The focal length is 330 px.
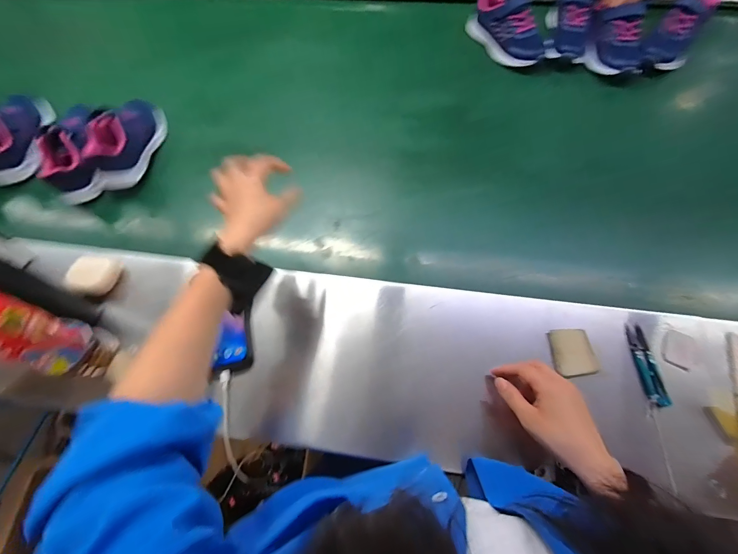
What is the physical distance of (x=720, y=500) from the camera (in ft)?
1.26

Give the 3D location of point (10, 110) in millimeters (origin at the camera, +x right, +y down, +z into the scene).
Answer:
(-675, -313, 627)

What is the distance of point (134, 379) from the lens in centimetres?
26.2

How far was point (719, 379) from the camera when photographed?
435mm

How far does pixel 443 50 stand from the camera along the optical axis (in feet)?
2.67

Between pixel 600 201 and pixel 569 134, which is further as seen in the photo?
pixel 600 201

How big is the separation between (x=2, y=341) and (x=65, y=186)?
380 mm

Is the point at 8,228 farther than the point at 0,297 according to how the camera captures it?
Yes

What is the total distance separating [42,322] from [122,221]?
353mm

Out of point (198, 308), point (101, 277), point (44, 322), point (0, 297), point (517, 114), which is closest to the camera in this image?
point (198, 308)

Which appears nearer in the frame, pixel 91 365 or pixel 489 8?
pixel 91 365

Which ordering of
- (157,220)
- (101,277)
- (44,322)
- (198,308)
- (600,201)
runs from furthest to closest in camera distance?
(600,201), (157,220), (101,277), (44,322), (198,308)

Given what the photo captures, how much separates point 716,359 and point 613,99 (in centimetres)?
56.1

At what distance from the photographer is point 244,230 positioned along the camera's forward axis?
0.35 metres

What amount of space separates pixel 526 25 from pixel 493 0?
3.96 inches

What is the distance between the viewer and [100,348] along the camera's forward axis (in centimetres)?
46.4

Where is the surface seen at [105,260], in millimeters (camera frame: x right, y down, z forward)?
(-414, -25, 522)

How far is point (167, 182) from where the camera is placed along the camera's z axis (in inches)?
26.36

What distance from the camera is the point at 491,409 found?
0.47 metres

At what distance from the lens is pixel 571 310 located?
1.600 feet

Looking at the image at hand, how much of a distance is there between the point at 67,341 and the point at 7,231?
527 millimetres

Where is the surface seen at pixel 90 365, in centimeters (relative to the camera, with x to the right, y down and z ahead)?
(-38.2, 12.1, 45.5)

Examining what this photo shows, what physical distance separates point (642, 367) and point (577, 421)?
0.573ft
